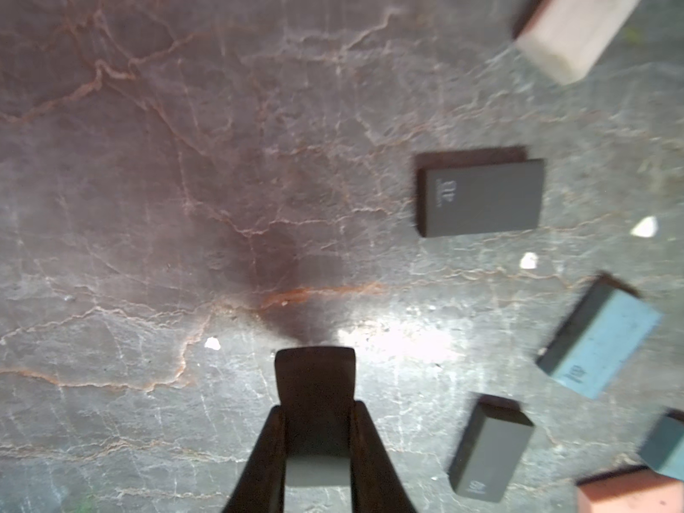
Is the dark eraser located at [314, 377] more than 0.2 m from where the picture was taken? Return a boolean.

False

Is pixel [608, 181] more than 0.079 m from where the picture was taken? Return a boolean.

True

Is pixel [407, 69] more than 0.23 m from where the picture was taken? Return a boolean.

False

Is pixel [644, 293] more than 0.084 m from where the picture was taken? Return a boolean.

True

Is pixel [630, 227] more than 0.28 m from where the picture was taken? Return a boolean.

False

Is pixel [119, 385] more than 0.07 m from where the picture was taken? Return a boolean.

True

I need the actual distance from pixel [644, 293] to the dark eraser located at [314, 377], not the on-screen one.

~0.153 m

